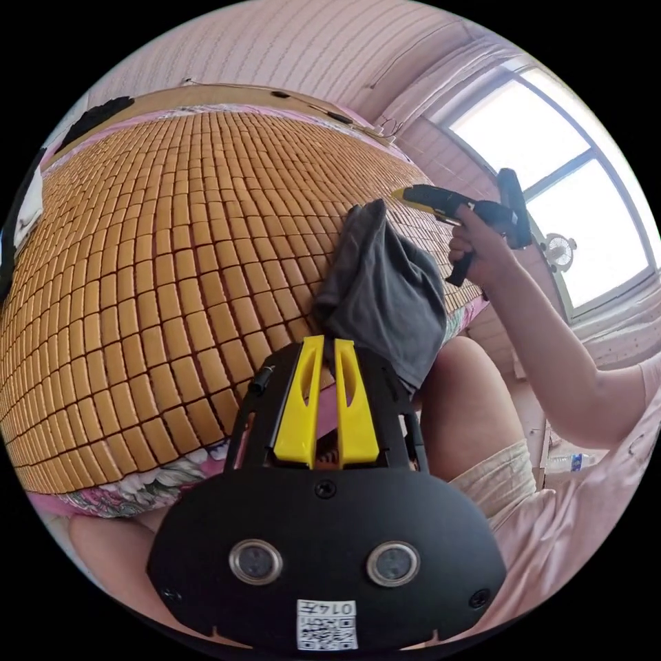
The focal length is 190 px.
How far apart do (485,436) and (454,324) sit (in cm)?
29.4

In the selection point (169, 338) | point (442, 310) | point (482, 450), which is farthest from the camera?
point (442, 310)

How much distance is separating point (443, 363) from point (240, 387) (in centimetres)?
41.0

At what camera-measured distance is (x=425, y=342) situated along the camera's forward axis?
0.355m

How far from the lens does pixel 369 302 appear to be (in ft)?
0.932

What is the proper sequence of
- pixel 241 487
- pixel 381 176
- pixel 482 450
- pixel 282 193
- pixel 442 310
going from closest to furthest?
pixel 241 487 < pixel 482 450 < pixel 282 193 < pixel 442 310 < pixel 381 176

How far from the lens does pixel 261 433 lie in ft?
0.213

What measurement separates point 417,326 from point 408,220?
1.205ft

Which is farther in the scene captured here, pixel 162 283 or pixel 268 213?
pixel 268 213

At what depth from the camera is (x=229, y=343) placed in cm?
18.5

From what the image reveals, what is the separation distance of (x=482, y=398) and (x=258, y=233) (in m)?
0.476

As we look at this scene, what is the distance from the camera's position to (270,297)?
8.73 inches

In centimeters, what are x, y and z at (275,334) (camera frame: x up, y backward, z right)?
(0.2, -21.2, -6.5)

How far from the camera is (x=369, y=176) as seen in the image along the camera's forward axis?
1.651 feet

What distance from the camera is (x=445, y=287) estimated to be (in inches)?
18.16

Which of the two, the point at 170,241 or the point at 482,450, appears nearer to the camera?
the point at 170,241

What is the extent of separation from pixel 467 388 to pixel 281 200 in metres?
0.500

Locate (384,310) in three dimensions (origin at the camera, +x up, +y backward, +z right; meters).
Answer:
(0.040, -0.298, 0.081)

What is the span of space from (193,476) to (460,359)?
0.507 m

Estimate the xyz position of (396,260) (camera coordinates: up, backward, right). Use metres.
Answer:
(0.147, -0.350, 0.123)

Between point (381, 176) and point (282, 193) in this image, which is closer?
point (282, 193)

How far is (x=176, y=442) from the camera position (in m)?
0.131

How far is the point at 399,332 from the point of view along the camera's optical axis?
30.8 cm
